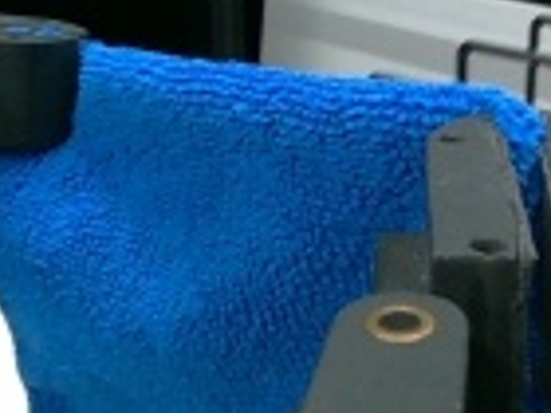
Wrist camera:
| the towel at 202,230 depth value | 7 in |
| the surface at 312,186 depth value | 6 in |
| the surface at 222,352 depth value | 7 in |
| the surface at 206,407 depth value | 7 in |
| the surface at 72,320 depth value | 8 in |
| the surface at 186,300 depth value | 7 in |
